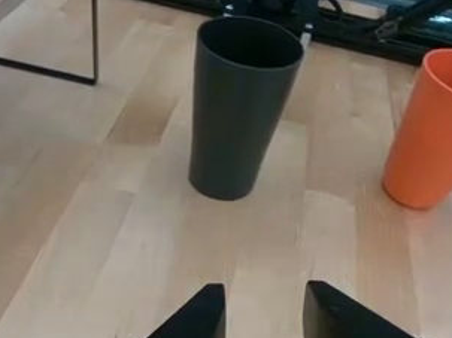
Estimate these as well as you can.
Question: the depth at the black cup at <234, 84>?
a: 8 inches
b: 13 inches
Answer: b

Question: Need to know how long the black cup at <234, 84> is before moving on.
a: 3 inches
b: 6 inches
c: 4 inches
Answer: b

